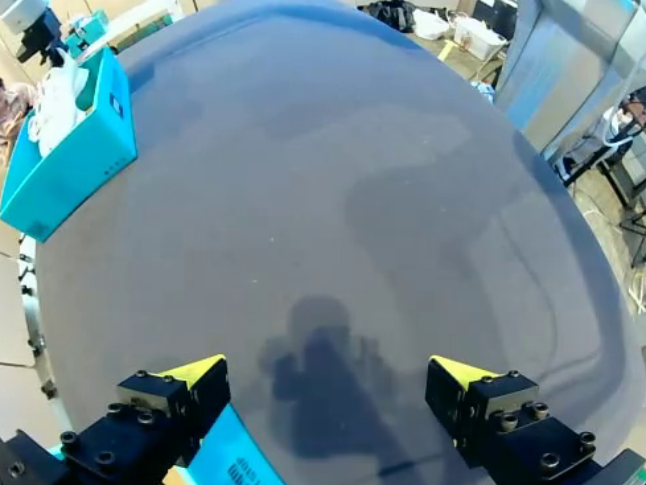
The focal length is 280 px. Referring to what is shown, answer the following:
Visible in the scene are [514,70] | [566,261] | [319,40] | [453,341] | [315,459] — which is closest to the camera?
[315,459]

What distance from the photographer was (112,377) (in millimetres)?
282

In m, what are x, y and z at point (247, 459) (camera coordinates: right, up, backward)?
(-0.080, -0.223, -0.218)

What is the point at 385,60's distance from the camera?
1.566 feet

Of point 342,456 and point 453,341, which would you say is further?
point 453,341

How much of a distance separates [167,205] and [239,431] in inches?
12.74

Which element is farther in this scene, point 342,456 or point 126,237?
point 126,237

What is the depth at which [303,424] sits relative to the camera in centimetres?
26.7

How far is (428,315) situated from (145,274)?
37.8 centimetres

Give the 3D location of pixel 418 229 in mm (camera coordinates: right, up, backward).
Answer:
(122, 18, -344)

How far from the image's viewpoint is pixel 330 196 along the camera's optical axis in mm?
364

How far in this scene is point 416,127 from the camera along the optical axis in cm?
40.6

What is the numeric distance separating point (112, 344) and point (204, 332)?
163mm

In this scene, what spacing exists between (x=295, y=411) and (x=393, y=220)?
10.32 inches

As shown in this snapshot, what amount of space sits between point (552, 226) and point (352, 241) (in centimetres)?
33.9

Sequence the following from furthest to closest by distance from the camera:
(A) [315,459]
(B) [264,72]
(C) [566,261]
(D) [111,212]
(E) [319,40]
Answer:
1. (E) [319,40]
2. (B) [264,72]
3. (D) [111,212]
4. (C) [566,261]
5. (A) [315,459]

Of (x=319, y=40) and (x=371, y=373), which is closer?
(x=371, y=373)

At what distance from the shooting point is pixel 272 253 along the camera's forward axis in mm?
339

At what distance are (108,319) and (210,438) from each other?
0.253m

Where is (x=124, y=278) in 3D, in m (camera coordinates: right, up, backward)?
(-0.292, -0.049, -0.333)

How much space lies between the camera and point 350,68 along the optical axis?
0.466 metres

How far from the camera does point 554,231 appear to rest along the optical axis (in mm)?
338

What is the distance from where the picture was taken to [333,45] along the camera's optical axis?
50.1 cm
